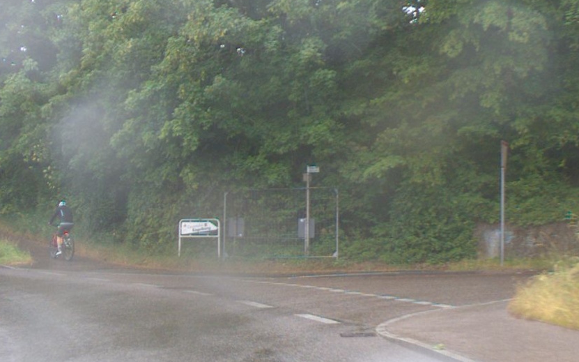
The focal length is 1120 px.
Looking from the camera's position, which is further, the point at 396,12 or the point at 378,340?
the point at 396,12

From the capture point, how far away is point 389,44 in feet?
108

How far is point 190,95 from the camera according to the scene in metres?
30.1

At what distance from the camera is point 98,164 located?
34861 millimetres

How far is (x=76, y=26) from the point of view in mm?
37825

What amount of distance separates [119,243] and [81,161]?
11.2 ft

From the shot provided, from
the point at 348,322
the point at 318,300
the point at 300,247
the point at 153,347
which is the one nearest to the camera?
the point at 153,347

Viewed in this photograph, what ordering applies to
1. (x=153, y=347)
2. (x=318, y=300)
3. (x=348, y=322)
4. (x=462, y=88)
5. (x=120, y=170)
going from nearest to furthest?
(x=153, y=347) → (x=348, y=322) → (x=318, y=300) → (x=462, y=88) → (x=120, y=170)

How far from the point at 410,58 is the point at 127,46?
8.19 meters

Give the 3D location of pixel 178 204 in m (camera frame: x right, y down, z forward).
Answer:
(-3.24, 0.67, 32.94)

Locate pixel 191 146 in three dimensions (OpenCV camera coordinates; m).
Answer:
(-2.68, -0.88, 30.82)

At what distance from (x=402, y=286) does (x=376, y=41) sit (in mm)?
11047

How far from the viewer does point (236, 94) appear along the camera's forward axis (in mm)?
30342

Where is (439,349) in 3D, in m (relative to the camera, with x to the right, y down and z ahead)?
(1.71, 1.83, 12.73)

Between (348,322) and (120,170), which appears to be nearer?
(348,322)

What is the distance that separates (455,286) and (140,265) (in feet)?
41.4

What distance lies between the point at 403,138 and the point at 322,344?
16.1 meters

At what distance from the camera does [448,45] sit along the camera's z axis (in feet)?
90.8

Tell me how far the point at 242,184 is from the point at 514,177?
7.50m

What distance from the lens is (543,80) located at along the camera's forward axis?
29514 mm

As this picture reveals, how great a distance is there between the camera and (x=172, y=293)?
71.9 feet

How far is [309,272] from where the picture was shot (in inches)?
1133

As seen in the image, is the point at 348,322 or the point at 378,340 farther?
the point at 348,322
